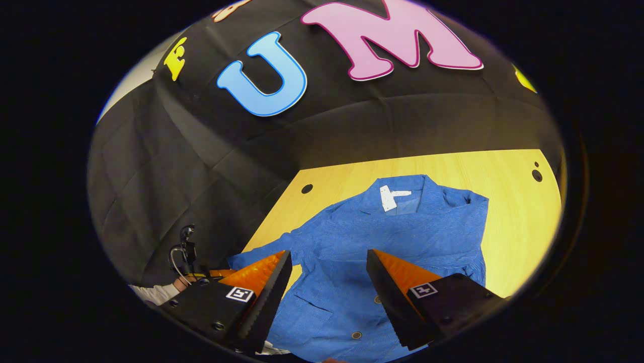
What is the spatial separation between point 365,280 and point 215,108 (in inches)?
33.90

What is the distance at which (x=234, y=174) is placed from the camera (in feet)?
2.580

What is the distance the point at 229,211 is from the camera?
82.4cm

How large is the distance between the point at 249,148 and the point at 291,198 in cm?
36.4

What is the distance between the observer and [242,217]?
0.878 meters

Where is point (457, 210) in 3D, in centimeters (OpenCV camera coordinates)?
(29.1, 6.1, 25.6)

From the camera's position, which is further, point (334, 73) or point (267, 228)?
point (267, 228)

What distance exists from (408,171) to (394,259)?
40.4 cm

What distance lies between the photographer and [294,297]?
27.9cm

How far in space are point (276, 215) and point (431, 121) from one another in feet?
2.155

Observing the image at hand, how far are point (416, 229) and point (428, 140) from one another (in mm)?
301

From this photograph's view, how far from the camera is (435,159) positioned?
1.351ft

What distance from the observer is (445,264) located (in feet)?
0.604

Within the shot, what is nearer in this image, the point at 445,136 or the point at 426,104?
the point at 426,104

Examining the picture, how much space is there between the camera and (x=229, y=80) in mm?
385

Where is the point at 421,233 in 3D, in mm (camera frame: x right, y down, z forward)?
(205, 111, 275)

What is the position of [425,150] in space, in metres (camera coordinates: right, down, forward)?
(0.328, -0.127, 0.427)

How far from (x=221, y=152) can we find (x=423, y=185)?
0.898 meters

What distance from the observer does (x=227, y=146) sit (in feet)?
2.400

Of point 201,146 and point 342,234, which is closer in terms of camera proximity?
point 342,234

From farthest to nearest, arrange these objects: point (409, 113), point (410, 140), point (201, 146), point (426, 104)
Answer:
point (201, 146)
point (410, 140)
point (409, 113)
point (426, 104)

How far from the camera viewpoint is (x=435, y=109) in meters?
0.295

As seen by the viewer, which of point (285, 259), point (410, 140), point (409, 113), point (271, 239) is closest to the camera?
point (285, 259)
